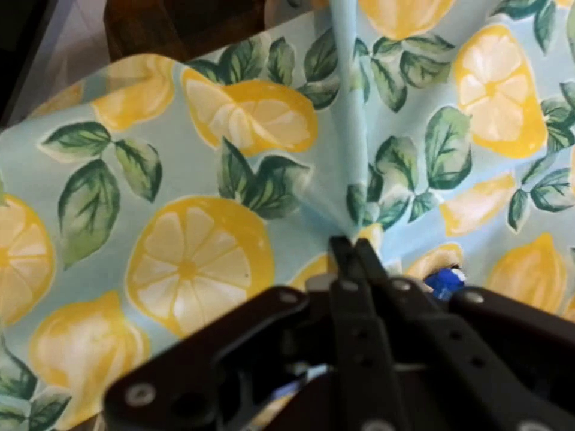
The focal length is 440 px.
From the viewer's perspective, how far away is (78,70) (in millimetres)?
1061

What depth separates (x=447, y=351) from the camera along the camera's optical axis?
3.67 inches

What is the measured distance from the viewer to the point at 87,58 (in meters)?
1.06

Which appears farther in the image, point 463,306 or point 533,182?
point 533,182

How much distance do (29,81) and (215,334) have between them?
1.16 m

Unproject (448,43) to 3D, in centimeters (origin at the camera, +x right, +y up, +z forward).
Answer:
(9.7, 10.3, 26.7)

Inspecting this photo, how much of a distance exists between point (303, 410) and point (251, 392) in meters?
0.03

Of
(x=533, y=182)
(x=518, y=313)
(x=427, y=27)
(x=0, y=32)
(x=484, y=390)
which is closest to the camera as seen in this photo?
(x=484, y=390)

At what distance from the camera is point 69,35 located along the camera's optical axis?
1040 mm

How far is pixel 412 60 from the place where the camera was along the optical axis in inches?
10.39

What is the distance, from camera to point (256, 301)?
119 millimetres

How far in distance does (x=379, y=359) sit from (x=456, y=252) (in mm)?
228

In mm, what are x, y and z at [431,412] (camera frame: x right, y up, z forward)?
(27, -38, 85)

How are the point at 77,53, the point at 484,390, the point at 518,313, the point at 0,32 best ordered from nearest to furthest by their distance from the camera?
the point at 484,390, the point at 518,313, the point at 0,32, the point at 77,53

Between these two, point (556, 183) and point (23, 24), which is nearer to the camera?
point (556, 183)

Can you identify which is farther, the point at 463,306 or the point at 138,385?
the point at 463,306

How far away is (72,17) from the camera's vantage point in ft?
3.40

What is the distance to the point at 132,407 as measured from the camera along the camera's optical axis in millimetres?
82

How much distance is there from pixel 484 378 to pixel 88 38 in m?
1.19

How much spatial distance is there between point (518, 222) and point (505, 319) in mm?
224

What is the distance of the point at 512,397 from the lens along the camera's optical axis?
0.254 feet

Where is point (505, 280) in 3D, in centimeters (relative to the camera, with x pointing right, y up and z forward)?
(15.5, -4.6, 31.8)

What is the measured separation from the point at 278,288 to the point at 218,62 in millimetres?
160
